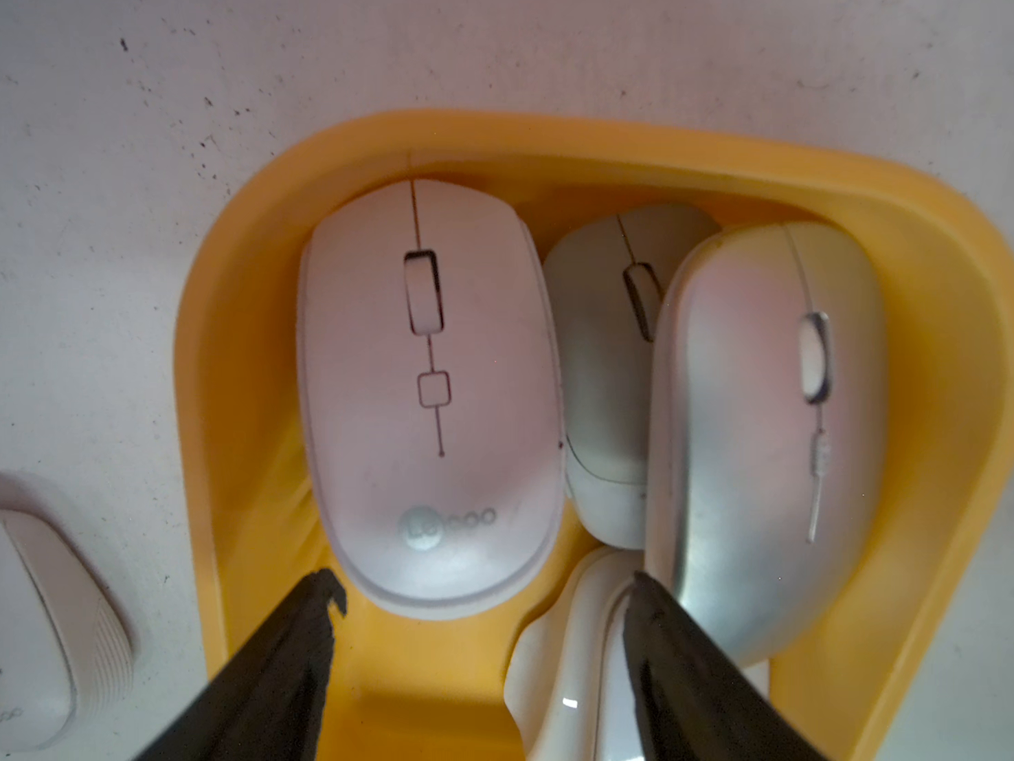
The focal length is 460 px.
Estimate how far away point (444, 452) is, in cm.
9.8
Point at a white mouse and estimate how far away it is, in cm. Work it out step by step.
Location: (609, 268)
Edge pixels: (571, 497), (640, 208)
Size in the image = √((640 − 571)² + (497 − 208)²) = 297 px
Physical size ≈ 7.6 cm
Distance from the camera = focal length × physical size ÷ size in the image = 460 × 7.6 ÷ 297 = 11.8 cm
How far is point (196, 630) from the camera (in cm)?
19.0
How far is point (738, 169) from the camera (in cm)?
7.7
